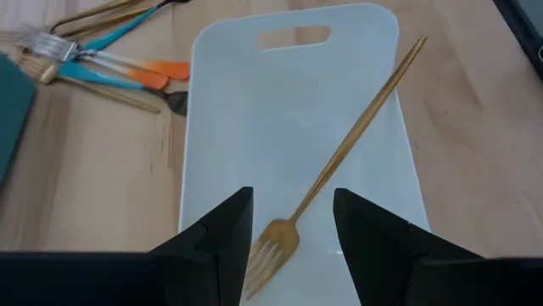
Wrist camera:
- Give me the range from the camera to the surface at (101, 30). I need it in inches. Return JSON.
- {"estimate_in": 12.6}
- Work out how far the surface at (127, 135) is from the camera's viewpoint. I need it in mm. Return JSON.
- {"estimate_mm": 265}
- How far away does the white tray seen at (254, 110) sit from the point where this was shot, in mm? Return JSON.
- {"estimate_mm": 262}
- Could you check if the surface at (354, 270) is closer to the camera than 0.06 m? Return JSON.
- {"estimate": false}
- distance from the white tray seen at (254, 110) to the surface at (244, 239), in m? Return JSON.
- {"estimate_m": 0.189}
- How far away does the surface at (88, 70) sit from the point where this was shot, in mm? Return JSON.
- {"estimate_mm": 296}
